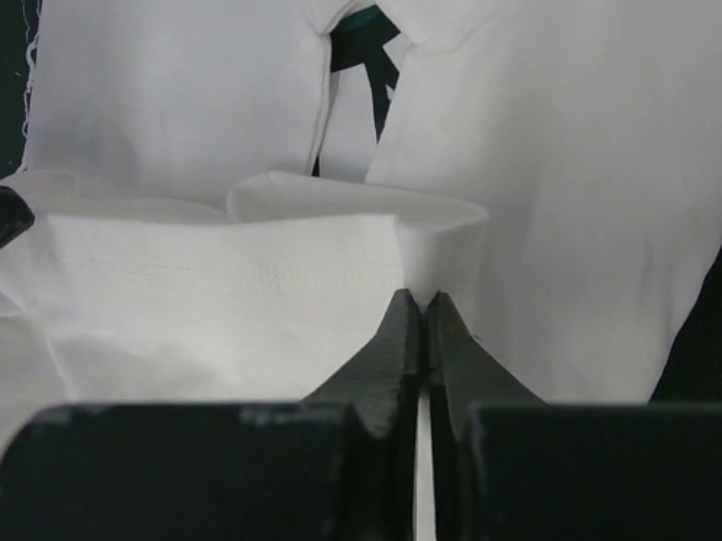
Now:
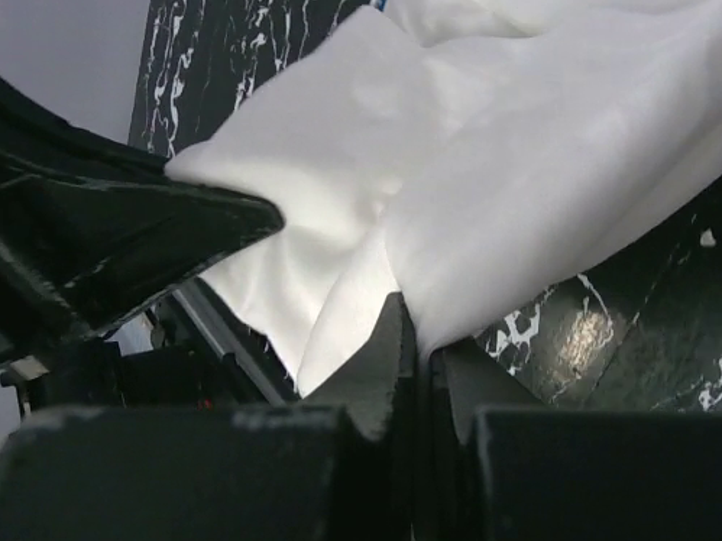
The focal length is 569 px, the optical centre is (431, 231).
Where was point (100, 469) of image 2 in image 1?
on the gripper
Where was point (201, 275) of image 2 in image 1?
moved
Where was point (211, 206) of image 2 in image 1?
moved
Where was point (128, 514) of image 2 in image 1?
on the gripper
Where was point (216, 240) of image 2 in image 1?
moved
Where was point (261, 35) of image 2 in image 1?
out of view
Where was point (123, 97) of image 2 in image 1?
out of view
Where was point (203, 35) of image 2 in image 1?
out of view
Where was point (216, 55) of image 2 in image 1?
out of view
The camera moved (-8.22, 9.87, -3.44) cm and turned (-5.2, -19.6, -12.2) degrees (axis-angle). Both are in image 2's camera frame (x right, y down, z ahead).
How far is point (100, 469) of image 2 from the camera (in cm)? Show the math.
Match in image 1: it moves with the camera, so can't triangulate
Depth by eye: about 3.2 cm
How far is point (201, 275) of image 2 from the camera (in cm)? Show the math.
Match in image 1: it moved, so can't triangulate
Depth by eye: about 22.8 cm
